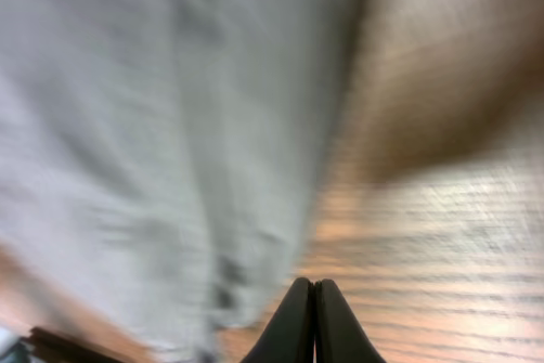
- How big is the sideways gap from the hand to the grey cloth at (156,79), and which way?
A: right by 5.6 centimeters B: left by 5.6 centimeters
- B: left by 5.6 centimeters
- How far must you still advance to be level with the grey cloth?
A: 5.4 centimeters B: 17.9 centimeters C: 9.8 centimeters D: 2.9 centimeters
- A: 5.4 centimeters
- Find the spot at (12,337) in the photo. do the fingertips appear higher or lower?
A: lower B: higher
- B: higher
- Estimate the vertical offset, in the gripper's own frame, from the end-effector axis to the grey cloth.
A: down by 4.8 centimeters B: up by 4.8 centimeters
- B: up by 4.8 centimeters
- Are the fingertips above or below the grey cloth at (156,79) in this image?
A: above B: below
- B: below
